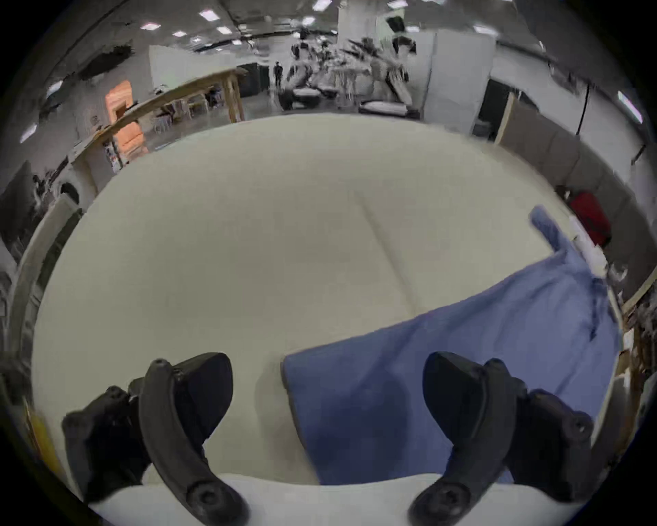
Tell me how far into the scene the surface at (429,348) sits, measured from the camera. I need it in centimeters. -> 12.2 cm
Quick one: depth of the surface at (437,111), in centimeters? -> 199.1 cm
Which sits in front relative to the camera, the surface at (262,425) or the surface at (240,337)? -> the surface at (262,425)
depth of the surface at (278,429)
I need it in centimeters. -> 9.0 cm
I'd like the distance from the camera to the surface at (464,297). I need it in centimeters. -> 14.8 cm
If I'm looking through this camera, how far away is the surface at (460,116), in centimeters? -> 169.1 cm
